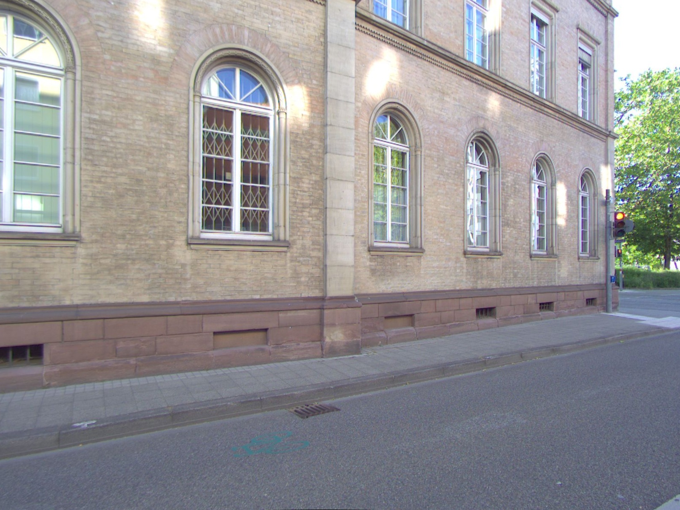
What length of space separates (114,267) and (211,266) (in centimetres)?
126

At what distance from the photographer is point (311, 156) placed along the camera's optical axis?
22.6 feet

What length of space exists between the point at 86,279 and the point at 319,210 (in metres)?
3.51

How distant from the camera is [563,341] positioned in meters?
8.52

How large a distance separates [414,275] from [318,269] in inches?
102

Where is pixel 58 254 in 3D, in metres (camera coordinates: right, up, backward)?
(-3.51, 0.00, -5.11)

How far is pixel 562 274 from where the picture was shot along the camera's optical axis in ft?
42.7

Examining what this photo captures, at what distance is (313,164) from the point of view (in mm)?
6894

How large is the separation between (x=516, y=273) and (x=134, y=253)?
9.43m

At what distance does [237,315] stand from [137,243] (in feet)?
5.48

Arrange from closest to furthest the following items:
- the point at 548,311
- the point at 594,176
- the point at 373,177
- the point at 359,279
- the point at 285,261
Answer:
the point at 285,261 < the point at 359,279 < the point at 373,177 < the point at 548,311 < the point at 594,176

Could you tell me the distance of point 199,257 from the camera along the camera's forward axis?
19.6 ft

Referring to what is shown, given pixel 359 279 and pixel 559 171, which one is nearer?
pixel 359 279

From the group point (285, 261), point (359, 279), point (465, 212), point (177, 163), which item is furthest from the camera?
point (465, 212)

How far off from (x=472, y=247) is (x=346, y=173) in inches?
169

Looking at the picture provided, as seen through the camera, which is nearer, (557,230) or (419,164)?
(419,164)

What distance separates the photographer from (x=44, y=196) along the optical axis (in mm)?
5668

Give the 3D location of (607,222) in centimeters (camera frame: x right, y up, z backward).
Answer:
(898, 104, -1437)

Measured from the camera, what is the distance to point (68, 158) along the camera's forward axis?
517 centimetres

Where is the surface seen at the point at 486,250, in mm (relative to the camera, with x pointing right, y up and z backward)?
(3566, 108, -10328)

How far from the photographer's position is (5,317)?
15.6ft

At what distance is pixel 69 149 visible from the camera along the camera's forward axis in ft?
17.0

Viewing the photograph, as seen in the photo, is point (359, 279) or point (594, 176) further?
point (594, 176)
